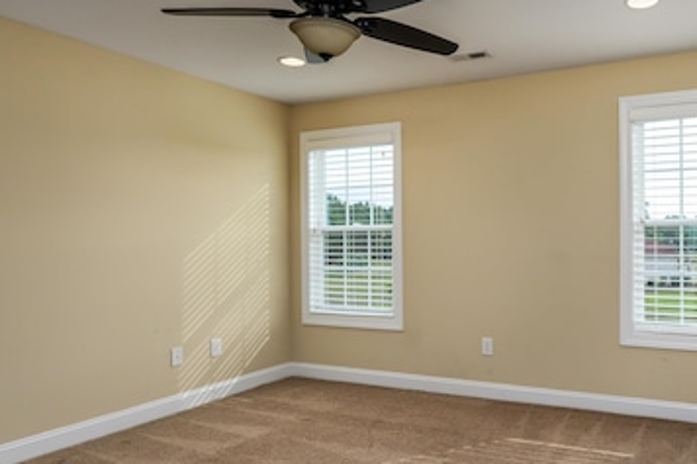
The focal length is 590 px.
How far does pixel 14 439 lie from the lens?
3.64m

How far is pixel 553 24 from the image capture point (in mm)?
3332

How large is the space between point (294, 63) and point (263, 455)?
8.49 feet

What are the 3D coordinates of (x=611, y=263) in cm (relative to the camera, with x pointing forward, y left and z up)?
(389, -184, -22)

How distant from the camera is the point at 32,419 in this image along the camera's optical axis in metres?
3.74

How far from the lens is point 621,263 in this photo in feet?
12.6

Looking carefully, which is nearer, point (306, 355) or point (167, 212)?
point (167, 212)

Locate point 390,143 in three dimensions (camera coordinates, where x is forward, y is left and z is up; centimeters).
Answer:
(501, -38, 74)

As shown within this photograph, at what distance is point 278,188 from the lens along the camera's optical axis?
5488 mm

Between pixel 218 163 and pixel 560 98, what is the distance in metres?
2.69

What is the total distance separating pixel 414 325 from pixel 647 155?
223cm

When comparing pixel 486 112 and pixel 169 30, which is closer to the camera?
pixel 169 30

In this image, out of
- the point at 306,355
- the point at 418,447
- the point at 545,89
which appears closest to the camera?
the point at 418,447

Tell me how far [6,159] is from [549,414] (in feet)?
12.1

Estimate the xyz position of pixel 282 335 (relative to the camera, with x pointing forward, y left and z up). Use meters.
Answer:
(5.48, 0.56, -0.94)

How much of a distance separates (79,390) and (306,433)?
4.67 feet

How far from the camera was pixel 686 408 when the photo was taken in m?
3.59

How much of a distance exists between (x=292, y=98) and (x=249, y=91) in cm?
39

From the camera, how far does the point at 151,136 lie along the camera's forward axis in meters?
4.45

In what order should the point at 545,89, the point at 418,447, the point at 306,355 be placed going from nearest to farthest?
the point at 418,447, the point at 545,89, the point at 306,355

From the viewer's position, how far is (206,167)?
15.8 feet

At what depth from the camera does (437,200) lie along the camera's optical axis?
4733 millimetres

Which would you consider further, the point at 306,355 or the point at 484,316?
the point at 306,355
